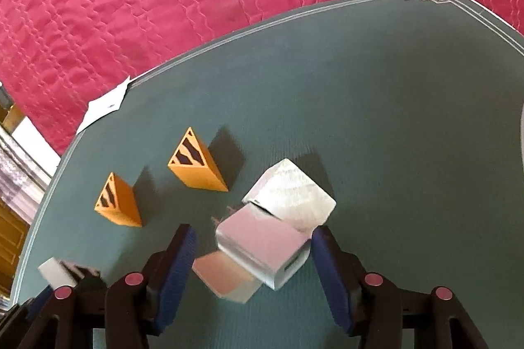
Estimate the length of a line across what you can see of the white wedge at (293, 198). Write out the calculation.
Actual size ≈ 2.9 cm
Endpoints: (277, 218), (310, 178)
Apparent size = √((310 − 277)² + (218 − 178)²) = 52 px
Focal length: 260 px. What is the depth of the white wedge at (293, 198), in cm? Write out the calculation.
Distance from the camera = focal length × actual size ÷ apparent size = 260 × 2.9 ÷ 52 = 14.5 cm
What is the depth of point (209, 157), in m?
0.191
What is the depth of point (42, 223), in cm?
29.2
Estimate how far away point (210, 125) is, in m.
0.248
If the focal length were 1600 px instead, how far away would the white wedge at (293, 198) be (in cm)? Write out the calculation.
Distance from the camera = focal length × actual size ÷ apparent size = 1600 × 2.9 ÷ 52 = 89.2 cm
